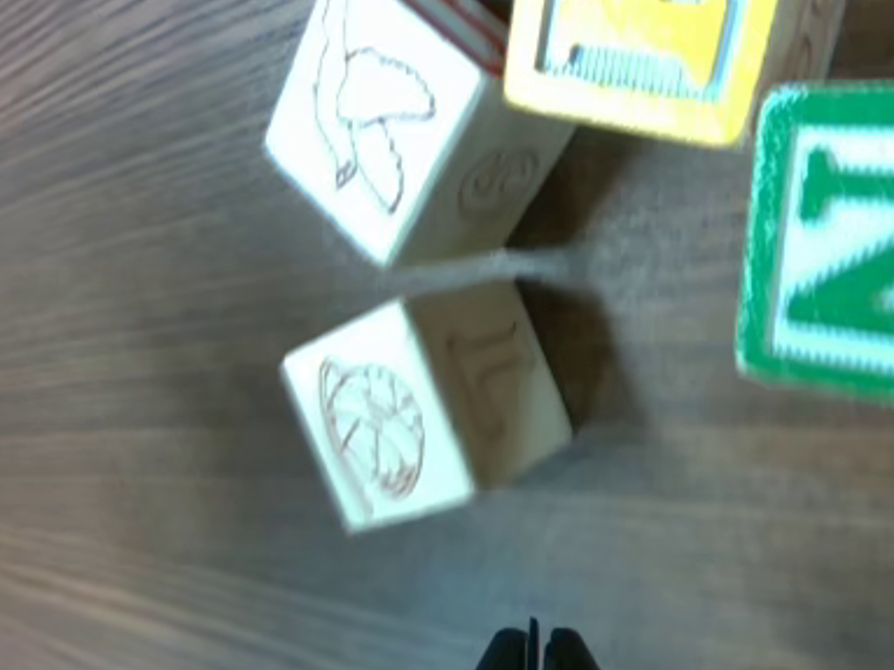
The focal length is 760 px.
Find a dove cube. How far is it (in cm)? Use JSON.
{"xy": [397, 141], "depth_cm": 9.8}
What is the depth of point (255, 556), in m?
0.188
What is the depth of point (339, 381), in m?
0.114
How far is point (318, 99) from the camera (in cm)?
10.3
